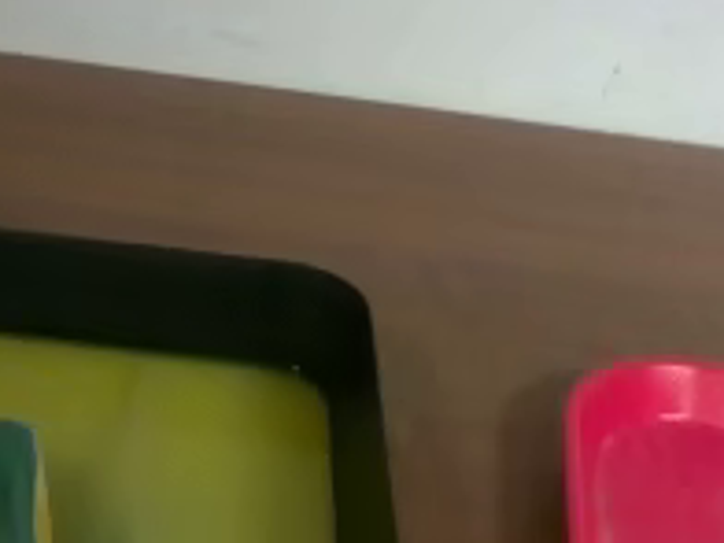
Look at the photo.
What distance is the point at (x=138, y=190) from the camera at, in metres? 0.505 m
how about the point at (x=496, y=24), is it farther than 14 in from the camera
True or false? True
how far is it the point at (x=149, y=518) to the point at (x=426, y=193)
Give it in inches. 9.7 in
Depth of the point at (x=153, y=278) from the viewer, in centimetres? 39.2 cm
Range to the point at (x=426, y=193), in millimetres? 545 mm
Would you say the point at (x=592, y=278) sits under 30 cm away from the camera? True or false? False
